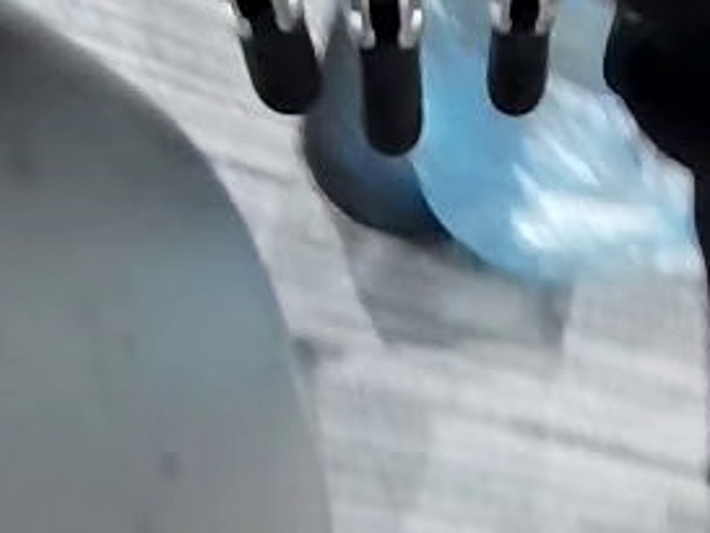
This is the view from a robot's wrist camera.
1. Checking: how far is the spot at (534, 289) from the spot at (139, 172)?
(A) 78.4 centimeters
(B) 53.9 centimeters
B
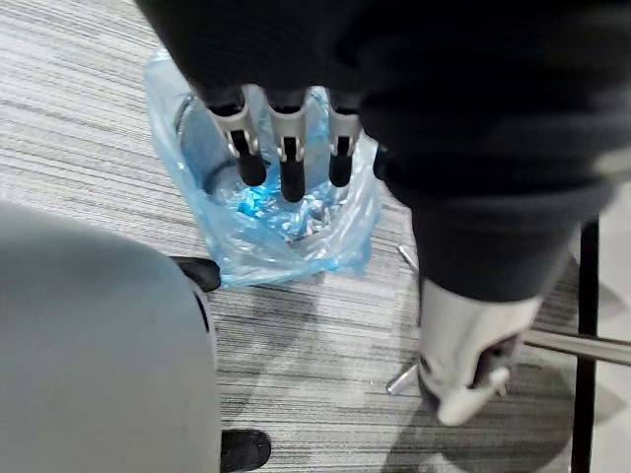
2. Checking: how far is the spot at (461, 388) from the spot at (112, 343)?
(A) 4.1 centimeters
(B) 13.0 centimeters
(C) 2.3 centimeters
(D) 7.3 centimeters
B
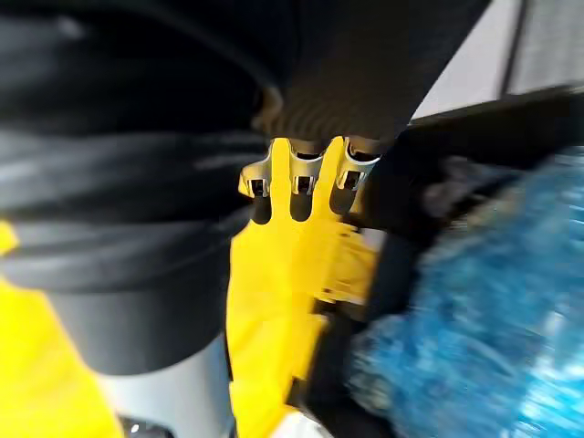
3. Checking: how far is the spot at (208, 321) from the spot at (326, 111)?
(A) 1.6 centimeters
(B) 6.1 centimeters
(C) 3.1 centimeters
B
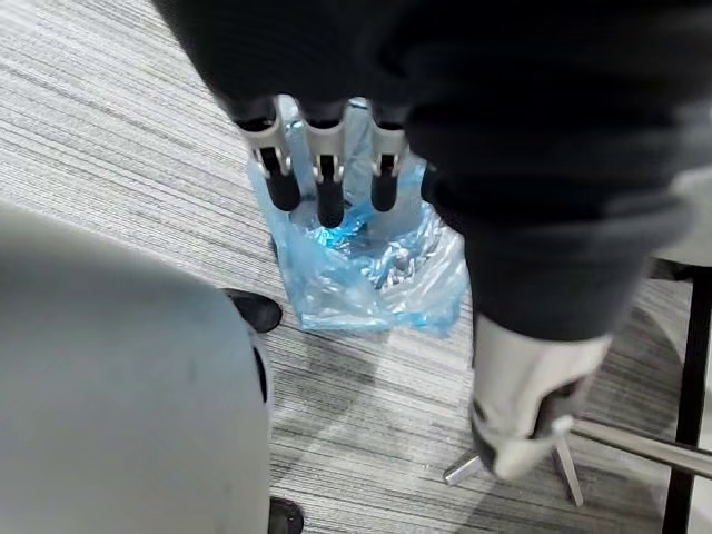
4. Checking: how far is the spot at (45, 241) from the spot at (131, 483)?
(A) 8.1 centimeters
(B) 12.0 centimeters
A
